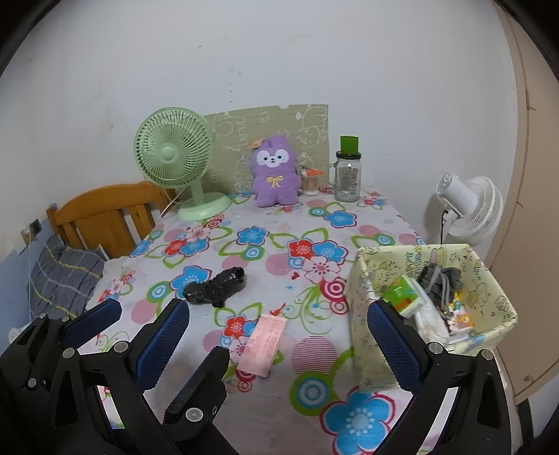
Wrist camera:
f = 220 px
> How wide must the gripper open to fit around the purple plush toy (centimeters)? Round it. Digits only.
12
> Quick one: depth of the pale yellow fabric basket (centimeters)? Round it. Digits only.
25
> Report the depth value at the pink packet. Give it in centimeters. Round it. Digits only.
24
> What distance is the purple plush toy from the camera at (centimeters)? Round it. Digits only.
58
